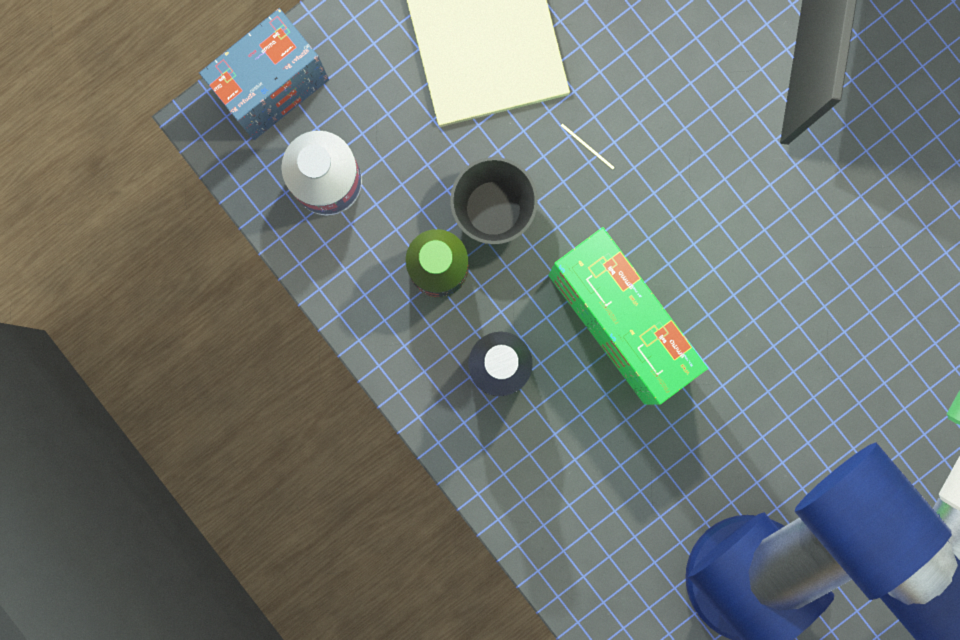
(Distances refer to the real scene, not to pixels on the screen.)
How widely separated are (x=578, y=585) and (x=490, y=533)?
3.96 inches

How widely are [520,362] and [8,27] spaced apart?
132.3 cm

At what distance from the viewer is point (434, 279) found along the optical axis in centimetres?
229.4

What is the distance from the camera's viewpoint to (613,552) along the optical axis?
95.93 inches

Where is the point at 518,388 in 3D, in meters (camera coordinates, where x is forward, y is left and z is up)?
(2.300, -0.036, -0.064)

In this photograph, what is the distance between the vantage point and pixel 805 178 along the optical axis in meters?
2.450

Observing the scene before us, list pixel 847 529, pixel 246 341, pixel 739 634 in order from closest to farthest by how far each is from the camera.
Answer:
pixel 847 529 → pixel 739 634 → pixel 246 341

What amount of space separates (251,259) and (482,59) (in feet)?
3.125

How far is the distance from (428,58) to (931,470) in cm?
64.1

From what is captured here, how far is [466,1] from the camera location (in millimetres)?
2434

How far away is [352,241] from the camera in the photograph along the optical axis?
2447mm

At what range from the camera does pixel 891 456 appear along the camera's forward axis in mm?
2440

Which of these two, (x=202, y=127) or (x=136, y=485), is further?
(x=136, y=485)

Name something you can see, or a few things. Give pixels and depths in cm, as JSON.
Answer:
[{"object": "cup", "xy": [494, 200], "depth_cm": 244.5}]

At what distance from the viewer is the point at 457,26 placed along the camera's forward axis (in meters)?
2.433

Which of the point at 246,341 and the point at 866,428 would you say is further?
the point at 246,341

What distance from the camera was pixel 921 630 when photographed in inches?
87.11

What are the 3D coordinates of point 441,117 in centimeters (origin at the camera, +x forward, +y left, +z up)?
(243.0, 3.8, 19.9)
